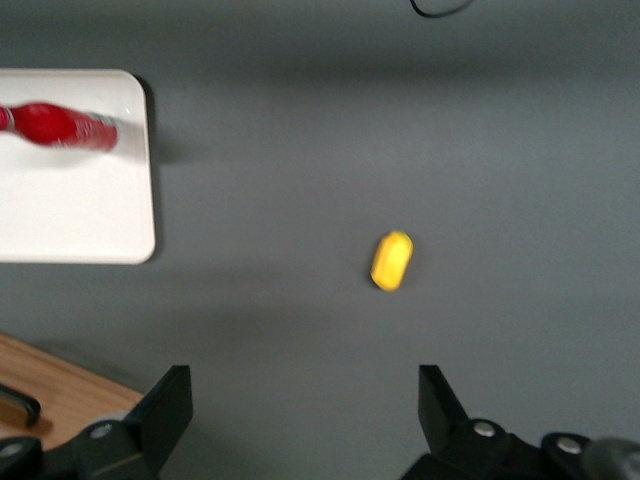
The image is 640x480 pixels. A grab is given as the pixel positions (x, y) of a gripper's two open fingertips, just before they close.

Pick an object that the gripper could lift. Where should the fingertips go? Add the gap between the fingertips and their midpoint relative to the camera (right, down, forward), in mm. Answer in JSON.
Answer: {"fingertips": [[368, 252], [409, 264]], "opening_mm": 62, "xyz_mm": [92, 25, 552]}

